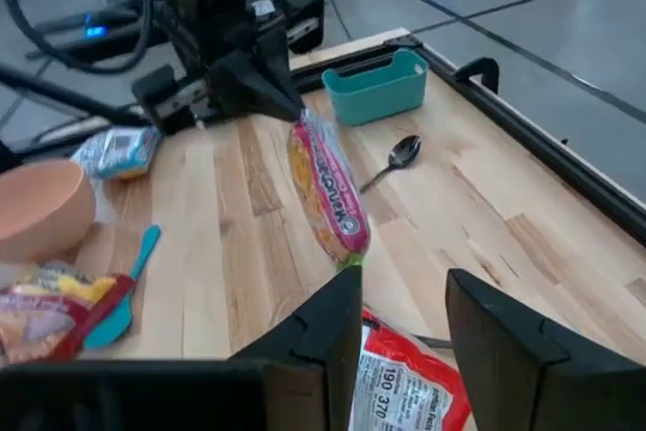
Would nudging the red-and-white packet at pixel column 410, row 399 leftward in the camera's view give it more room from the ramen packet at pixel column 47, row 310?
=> No
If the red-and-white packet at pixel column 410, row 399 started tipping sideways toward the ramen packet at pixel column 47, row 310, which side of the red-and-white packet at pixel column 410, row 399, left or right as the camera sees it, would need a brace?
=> Left
